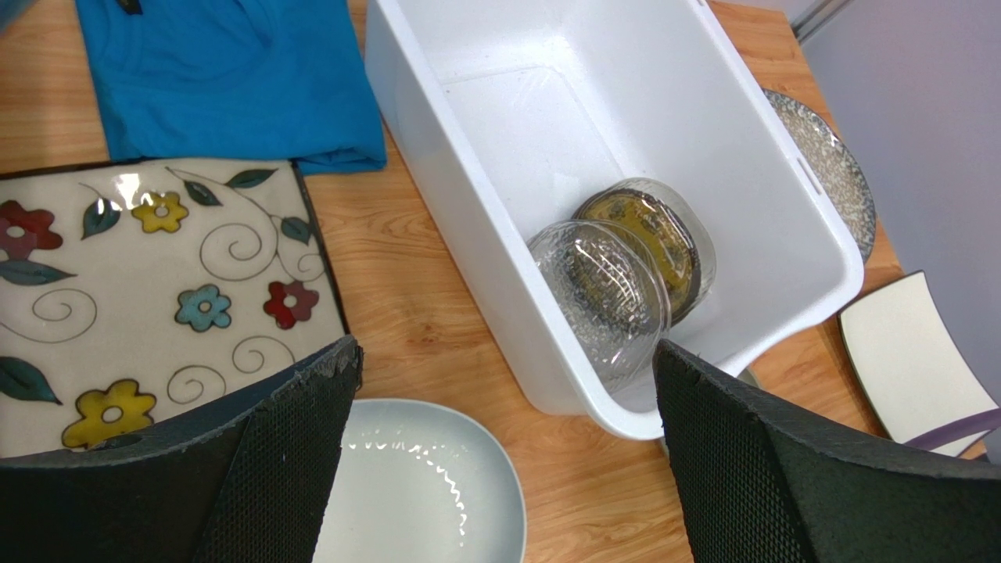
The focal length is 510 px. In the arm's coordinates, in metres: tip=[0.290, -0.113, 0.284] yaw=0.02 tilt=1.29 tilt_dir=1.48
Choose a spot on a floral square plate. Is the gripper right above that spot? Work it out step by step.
Floral square plate: at (168, 290)
Spot straight below the gripper: (382, 438)
Offset right in the picture ≈ -0.162 m
Offset up in the picture ≈ 0.095 m
Picture right, in the arm's axes = (cos(yaw), sin(yaw)) = (cos(0.02), sin(0.02)) = (1.000, 0.020)
Picture up, in the arm's axes = (-sin(yaw), cos(yaw)) = (-0.020, 1.000)
Move = offset right × picture right + offset up × picture up = -0.162 × (1.000, 0.020) + 0.095 × (-0.020, 1.000) = (-0.164, 0.092) m
Goal = tip + move = (0.290, -0.113) + (-0.164, 0.092) = (0.126, -0.021) m
Distance to move = √((-0.164)² + 0.092²) = 0.188 m
Lined up (within 0.02 m)? 0.188 ≥ 0.02, so no
